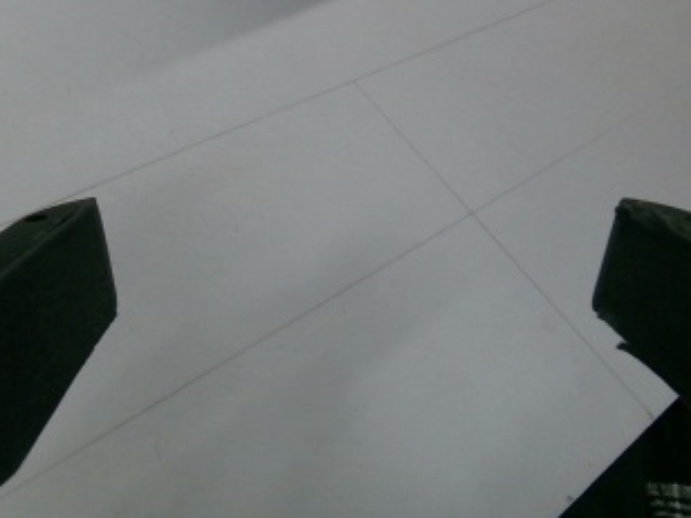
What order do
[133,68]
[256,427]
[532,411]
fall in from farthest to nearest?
[133,68] → [532,411] → [256,427]

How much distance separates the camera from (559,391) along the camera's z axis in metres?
0.192

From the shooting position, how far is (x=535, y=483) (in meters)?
0.174

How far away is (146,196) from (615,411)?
206 millimetres

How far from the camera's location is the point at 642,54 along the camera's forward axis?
300 mm

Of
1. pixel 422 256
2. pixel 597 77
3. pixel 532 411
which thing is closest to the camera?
pixel 532 411

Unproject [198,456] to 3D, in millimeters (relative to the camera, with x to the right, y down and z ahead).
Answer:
(-49, 65, 158)

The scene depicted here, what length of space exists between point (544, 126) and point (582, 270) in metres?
0.083

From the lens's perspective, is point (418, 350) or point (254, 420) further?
point (418, 350)

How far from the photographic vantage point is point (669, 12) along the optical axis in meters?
0.325

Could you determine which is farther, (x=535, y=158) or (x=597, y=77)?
(x=597, y=77)

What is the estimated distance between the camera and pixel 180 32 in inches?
9.70

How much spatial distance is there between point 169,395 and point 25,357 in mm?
109

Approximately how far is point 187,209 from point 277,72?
92 millimetres

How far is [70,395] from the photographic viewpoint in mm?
160

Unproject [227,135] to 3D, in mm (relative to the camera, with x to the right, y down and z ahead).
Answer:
(-54, -57, 222)

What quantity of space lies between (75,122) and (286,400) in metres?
0.154

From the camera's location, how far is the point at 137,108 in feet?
0.721

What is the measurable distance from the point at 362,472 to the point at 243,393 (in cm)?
4.9

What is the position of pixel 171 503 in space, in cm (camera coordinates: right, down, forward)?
(-5.5, 7.7, 15.1)

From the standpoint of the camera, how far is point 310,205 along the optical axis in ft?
0.695

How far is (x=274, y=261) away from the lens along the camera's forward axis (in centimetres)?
19.6

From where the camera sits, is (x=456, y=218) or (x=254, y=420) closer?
(x=254, y=420)
